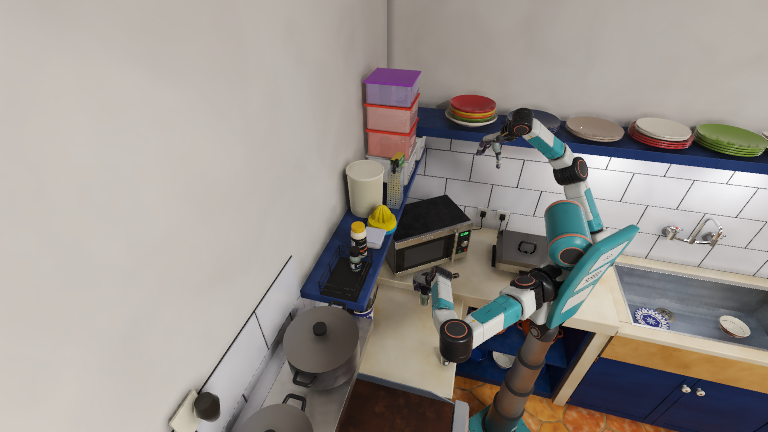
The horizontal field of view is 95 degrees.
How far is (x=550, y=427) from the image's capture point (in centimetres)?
232.3

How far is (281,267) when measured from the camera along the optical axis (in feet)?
3.745

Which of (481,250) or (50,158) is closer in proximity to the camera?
(50,158)

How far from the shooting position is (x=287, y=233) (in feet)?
3.754

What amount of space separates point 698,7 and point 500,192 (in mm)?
1209

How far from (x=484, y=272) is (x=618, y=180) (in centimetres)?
91.7

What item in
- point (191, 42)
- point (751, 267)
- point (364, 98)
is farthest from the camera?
point (751, 267)

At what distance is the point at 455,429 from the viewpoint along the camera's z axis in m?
1.470

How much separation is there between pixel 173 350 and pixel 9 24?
0.598 m

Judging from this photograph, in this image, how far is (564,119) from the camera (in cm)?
190.4

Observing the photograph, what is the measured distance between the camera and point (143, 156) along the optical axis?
595 mm

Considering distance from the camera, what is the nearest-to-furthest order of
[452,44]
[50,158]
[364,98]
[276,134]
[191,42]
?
[50,158] < [191,42] < [276,134] < [364,98] < [452,44]

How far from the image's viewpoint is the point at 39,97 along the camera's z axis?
0.442 metres

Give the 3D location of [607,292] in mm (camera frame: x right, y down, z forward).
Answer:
(1263, 432, 2001)

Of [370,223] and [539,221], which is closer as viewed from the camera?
[370,223]

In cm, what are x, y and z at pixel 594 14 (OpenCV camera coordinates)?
(95.3, -91.2, 160.2)

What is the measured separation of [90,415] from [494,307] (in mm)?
1003

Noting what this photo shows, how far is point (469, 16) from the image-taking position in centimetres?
173.5

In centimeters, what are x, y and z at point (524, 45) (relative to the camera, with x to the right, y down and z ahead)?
(69.3, -84.1, 174.7)

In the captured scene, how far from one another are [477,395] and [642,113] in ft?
6.622

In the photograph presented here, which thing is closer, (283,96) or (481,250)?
(283,96)

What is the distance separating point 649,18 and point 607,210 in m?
1.036

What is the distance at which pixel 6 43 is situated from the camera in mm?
403
